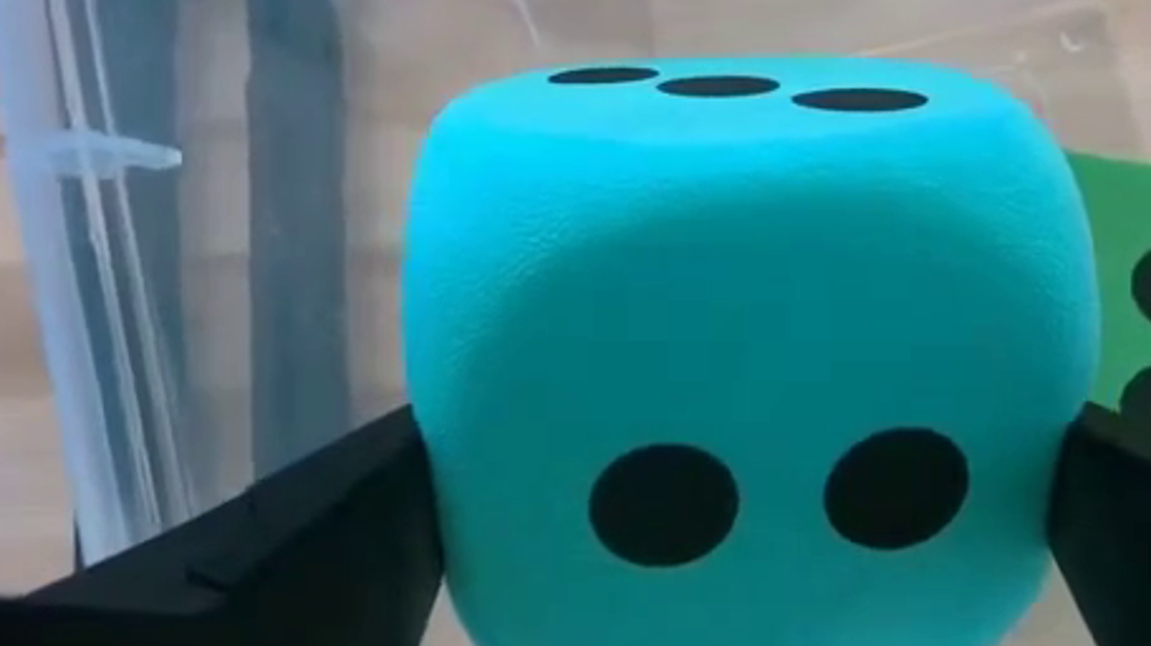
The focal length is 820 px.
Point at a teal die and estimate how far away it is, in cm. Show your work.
Pixel: (733, 384)
Edges: (407, 391), (1089, 391)
Size in pixels = 1089 - 407 = 682 px
Real size ≈ 7.4 cm
Depth = focal length * real size / size in pixels = 820 * 7.4 / 682 = 8.9 cm
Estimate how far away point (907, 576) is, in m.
0.092
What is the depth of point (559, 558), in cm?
8.8
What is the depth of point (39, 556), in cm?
25.6
